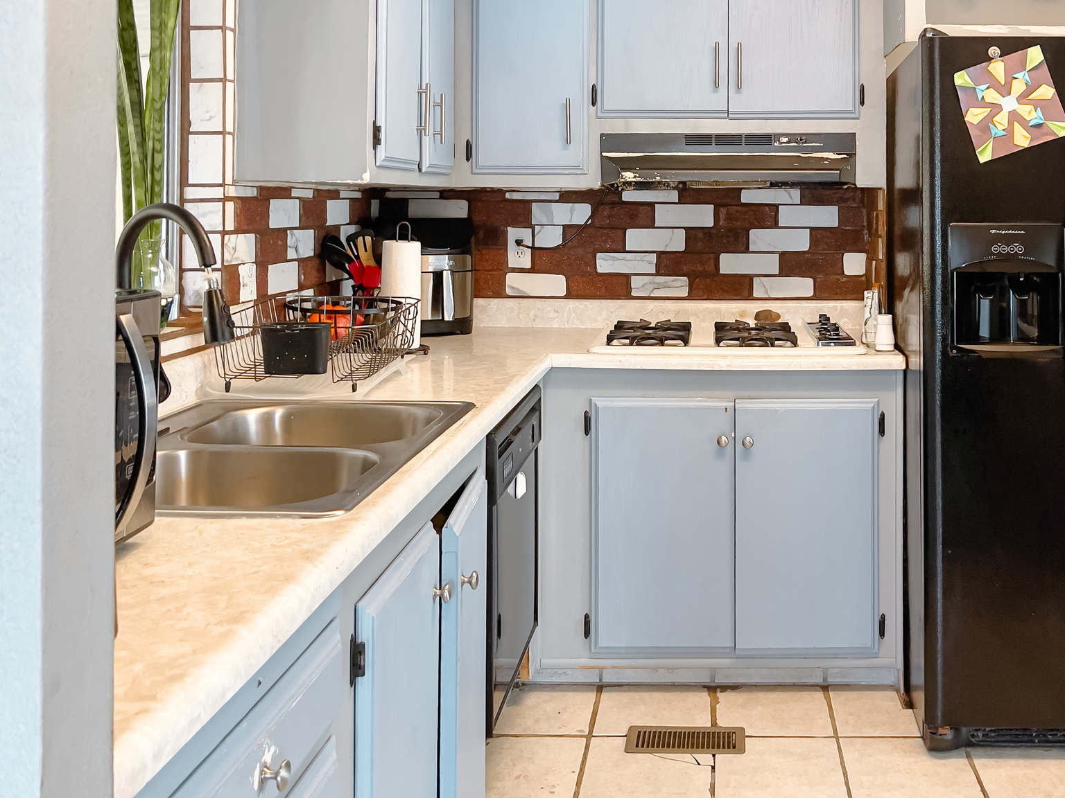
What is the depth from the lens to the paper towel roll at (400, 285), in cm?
298.8
